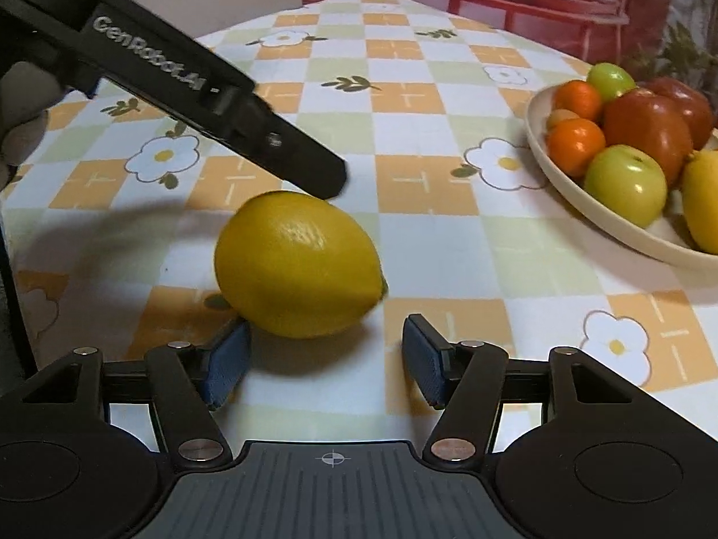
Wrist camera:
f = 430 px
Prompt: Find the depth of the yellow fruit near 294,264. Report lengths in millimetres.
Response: Roughly 120 millimetres.

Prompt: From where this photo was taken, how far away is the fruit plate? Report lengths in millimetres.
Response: Roughly 158 millimetres.

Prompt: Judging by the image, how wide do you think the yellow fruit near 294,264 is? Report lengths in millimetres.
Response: Looks like 50 millimetres.

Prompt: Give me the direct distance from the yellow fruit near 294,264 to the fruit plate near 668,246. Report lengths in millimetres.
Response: Just about 177 millimetres.

